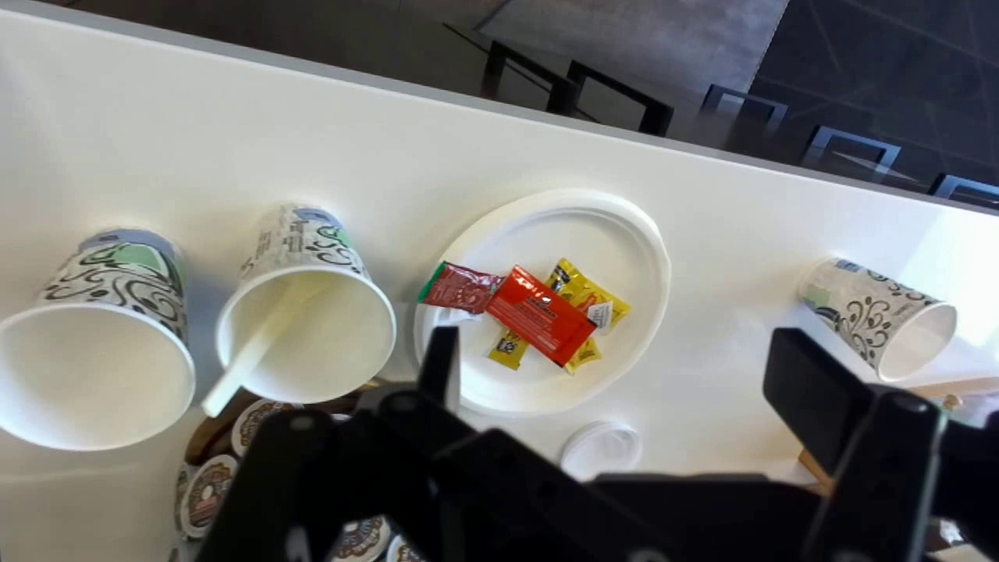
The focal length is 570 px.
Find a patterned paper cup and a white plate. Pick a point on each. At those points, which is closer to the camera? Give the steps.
Patterned paper cup: pixel (95, 357), depth ≈ 32.6 cm
White plate: pixel (577, 225), depth ≈ 45.3 cm
Compare the depths: 32.6 < 45.3
Closer: patterned paper cup
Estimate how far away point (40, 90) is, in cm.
29.7
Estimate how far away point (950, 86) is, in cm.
171.3
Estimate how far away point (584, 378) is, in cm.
53.4
